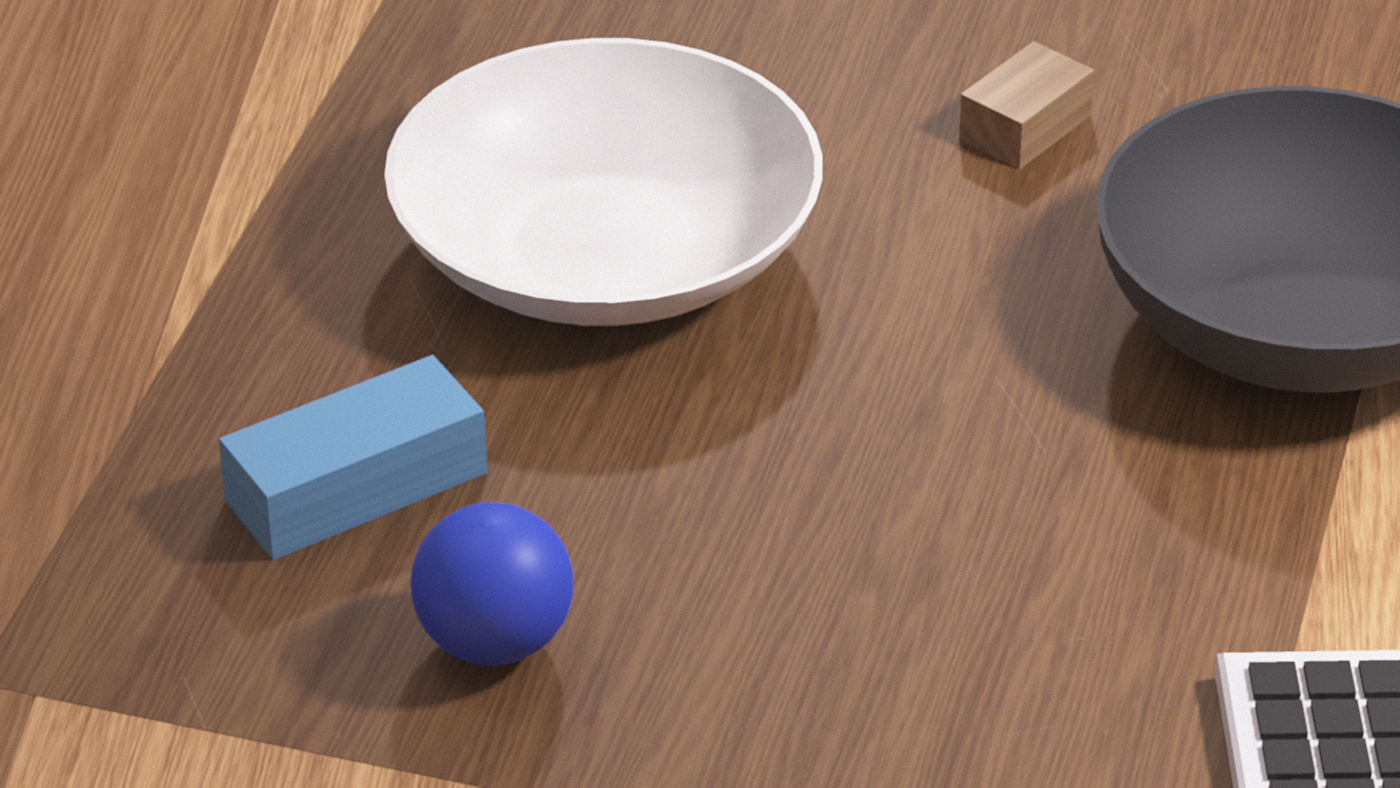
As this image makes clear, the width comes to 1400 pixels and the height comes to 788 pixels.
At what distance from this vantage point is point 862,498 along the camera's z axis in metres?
1.507

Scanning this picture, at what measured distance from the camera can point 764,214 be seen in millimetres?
1615

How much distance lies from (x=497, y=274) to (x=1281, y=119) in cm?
31.5

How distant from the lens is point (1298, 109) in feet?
5.302

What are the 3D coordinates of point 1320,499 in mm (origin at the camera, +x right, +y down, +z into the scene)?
(228, 39, 1506)

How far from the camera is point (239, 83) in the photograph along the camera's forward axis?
3166 millimetres

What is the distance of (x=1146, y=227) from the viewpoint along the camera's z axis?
1595 millimetres

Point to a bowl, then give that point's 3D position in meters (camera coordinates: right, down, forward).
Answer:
[604, 179], at (-0.038, -0.086, 1.649)

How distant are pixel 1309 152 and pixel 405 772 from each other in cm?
46.3

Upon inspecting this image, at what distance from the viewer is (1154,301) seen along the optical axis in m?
1.516

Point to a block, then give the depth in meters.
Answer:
(353, 456), 1.480 meters

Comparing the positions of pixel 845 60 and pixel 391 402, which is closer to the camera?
pixel 391 402

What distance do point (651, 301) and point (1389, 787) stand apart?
0.341m

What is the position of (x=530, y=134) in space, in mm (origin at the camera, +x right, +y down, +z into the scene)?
(-68, -105, 1655)

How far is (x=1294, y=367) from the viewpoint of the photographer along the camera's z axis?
150.0 cm

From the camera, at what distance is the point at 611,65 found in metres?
1.661

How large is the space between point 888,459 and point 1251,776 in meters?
0.213

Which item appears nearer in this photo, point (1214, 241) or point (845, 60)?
point (1214, 241)

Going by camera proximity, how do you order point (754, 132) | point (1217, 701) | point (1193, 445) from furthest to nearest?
point (754, 132) → point (1193, 445) → point (1217, 701)
